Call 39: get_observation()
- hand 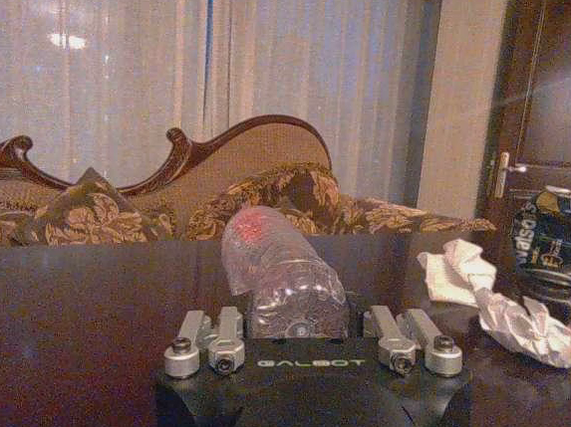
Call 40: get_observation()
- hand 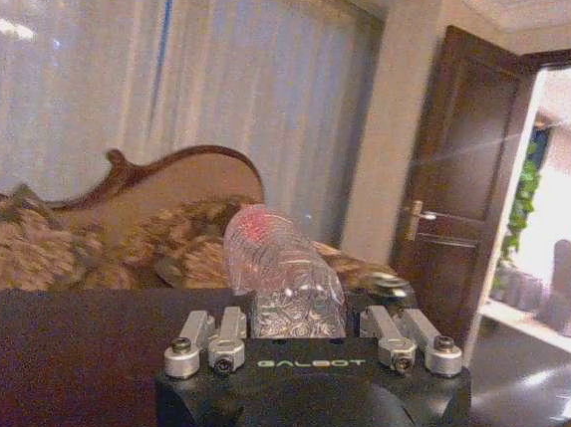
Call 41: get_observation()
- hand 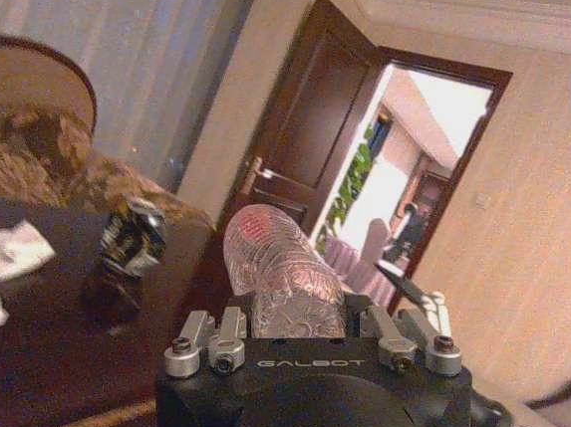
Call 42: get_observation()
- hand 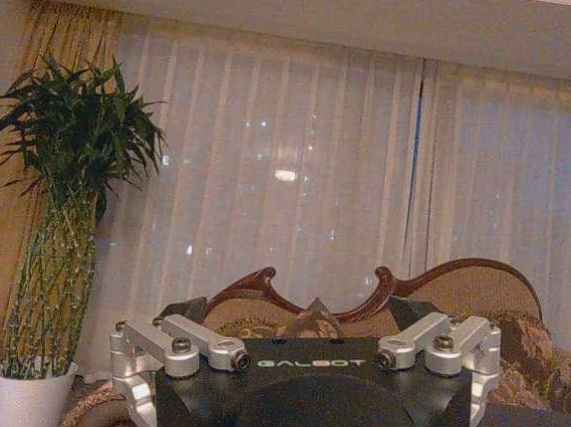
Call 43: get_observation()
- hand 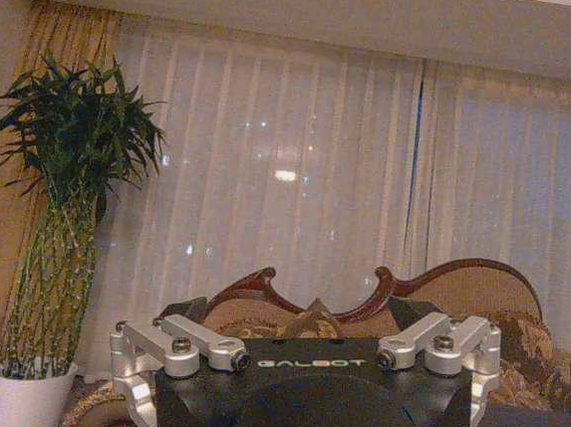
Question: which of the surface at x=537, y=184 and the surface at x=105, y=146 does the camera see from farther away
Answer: the surface at x=537, y=184

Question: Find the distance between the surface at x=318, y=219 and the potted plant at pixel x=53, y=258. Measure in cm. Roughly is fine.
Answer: approx. 153 centimeters

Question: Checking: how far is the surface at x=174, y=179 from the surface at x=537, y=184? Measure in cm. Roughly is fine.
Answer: approx. 246 centimeters

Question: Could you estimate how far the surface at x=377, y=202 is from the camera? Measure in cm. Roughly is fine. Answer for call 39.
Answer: approx. 174 centimeters

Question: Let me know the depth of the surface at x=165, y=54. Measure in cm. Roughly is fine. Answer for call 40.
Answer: approx. 239 centimeters

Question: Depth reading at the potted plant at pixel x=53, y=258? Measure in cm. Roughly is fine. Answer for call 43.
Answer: approx. 170 centimeters

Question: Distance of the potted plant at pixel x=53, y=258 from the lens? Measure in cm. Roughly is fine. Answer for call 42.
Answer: approx. 171 centimeters

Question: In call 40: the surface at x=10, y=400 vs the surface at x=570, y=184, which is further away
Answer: the surface at x=570, y=184

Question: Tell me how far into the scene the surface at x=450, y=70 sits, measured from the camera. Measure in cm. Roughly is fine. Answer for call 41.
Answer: approx. 261 centimeters

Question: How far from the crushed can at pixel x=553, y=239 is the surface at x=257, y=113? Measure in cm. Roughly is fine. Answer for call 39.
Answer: approx. 222 centimeters

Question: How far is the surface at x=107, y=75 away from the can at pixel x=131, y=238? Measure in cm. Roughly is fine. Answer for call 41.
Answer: approx. 241 centimeters

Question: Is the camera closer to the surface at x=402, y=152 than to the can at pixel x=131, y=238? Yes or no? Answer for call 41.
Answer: no

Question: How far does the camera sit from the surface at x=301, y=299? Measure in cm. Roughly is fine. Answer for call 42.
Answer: approx. 255 centimeters

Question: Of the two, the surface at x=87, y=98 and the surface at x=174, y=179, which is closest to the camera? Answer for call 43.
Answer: the surface at x=87, y=98

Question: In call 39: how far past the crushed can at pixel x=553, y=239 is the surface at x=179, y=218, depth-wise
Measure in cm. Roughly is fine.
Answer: approx. 117 centimeters

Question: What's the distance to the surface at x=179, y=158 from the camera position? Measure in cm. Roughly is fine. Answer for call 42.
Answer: approx. 258 centimeters

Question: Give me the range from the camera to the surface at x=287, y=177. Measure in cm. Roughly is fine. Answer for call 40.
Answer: approx. 308 centimeters

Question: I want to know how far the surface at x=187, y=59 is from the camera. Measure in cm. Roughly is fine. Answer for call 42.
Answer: approx. 263 centimeters

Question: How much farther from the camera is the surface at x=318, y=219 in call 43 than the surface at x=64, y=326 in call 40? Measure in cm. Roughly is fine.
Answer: 213 centimeters

